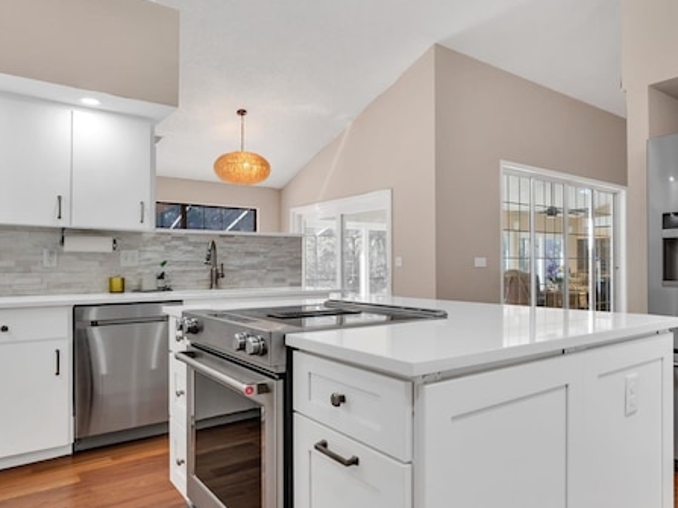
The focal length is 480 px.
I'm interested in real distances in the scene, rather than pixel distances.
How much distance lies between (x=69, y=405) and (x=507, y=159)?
446 centimetres

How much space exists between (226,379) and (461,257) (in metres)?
3.63

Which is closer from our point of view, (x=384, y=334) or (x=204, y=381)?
(x=384, y=334)

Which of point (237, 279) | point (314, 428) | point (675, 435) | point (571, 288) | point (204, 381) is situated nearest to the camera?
point (314, 428)

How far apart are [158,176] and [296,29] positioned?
3783mm

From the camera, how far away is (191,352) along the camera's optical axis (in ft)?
5.85

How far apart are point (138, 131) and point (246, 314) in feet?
7.66

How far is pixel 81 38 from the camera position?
305cm

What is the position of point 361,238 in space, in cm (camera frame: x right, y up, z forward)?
(30, 18, 606)

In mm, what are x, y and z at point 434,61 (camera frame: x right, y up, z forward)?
(929, 1849, 4635)

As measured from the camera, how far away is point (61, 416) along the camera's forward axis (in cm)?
290

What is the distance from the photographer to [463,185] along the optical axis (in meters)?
4.77

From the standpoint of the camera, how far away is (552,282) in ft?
18.2

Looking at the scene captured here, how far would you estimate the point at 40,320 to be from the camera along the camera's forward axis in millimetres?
2875

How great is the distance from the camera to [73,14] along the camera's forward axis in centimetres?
303

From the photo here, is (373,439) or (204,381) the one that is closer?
(373,439)

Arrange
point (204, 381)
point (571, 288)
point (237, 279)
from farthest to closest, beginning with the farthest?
point (571, 288) > point (237, 279) > point (204, 381)

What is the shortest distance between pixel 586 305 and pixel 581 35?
122 inches

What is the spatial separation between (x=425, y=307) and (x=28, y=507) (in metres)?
2.09

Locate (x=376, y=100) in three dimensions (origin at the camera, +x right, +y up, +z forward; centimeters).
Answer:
(44, 173, 550)

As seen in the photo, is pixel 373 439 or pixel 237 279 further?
pixel 237 279

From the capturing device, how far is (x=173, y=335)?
213 centimetres

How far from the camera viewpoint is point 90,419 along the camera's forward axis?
2.99 meters
